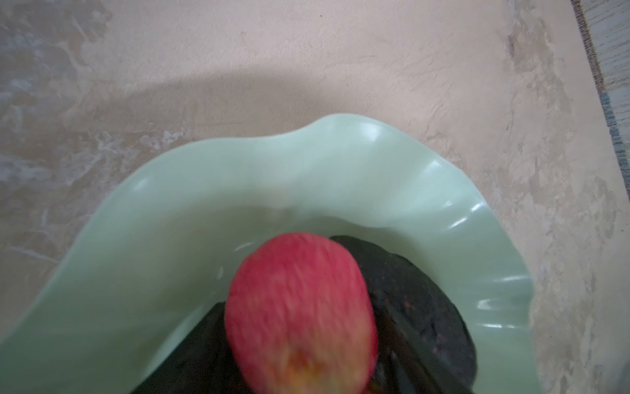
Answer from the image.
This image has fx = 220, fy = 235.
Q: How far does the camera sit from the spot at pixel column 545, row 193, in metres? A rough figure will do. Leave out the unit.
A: 0.23
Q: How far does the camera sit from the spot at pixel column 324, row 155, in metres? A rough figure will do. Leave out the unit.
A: 0.10
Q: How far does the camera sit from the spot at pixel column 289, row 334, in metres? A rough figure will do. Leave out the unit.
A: 0.06
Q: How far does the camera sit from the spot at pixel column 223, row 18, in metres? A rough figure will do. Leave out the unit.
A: 0.14
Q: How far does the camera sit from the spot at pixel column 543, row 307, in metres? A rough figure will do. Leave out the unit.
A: 0.22
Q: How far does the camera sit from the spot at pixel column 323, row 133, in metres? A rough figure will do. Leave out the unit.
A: 0.09
